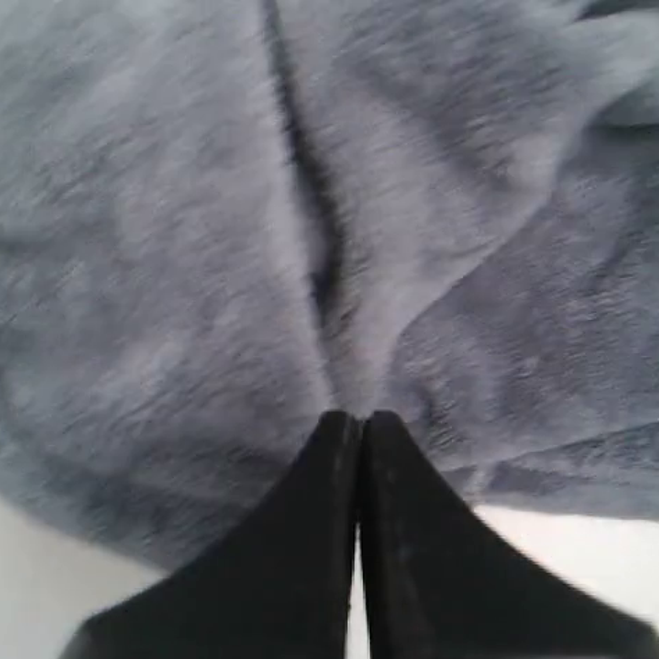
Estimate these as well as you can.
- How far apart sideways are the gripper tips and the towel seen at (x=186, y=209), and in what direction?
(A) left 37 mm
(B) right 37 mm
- (A) left 37 mm
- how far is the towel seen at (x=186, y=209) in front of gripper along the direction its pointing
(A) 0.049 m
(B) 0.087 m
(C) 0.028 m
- (A) 0.049 m
